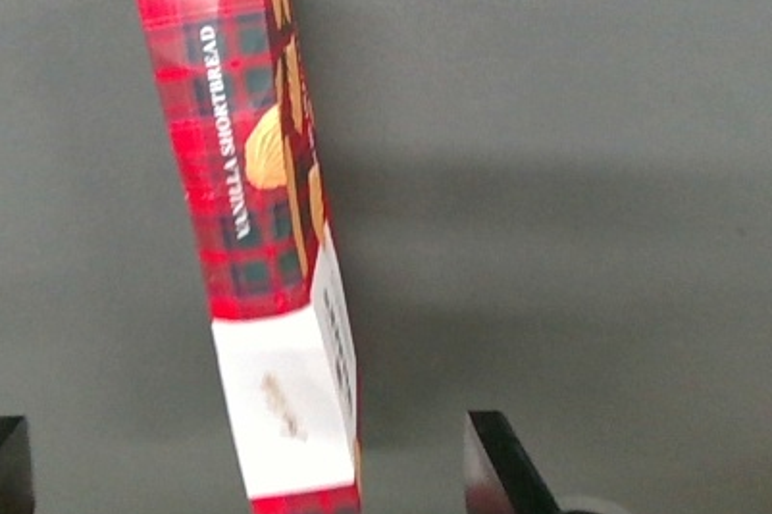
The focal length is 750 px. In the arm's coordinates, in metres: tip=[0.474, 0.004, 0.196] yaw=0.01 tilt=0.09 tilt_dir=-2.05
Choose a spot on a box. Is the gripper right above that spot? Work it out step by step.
Box: at (212, 4)
Where the gripper would land: (269, 281)
Error right in the image: about -0.014 m
Error up in the image: about 0.086 m
Image right, in the arm's axes = (cos(yaw), sin(yaw)) = (cos(0.01), sin(0.01)) = (1.000, 0.010)
Image up, in the arm's axes = (-sin(yaw), cos(yaw)) = (-0.010, 1.000)
Move = error right * image right + error up * image up = -0.014 * (1.000, 0.010) + 0.086 * (-0.010, 1.000) = (-0.015, 0.086) m
Target = tip + move = (0.474, 0.004) + (-0.015, 0.086) = (0.459, 0.090) m
Length of the move = sqrt((-0.015)^2 + 0.086^2) = 0.087 m
Lined up (within 0.02 m)? 0.087 >= 0.02, so no
